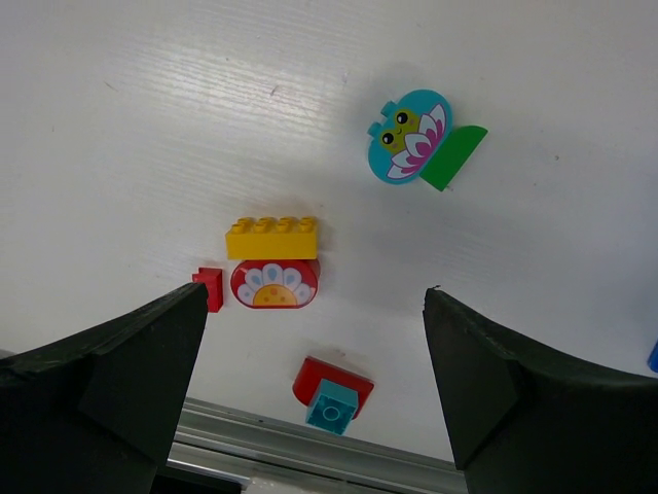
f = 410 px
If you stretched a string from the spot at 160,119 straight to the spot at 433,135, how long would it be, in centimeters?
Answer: It comes to 19.3 cm.
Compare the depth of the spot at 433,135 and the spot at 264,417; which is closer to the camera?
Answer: The spot at 433,135 is in front.
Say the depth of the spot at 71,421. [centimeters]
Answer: I'd estimate 7.4 cm.
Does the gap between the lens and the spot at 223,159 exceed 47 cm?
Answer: No
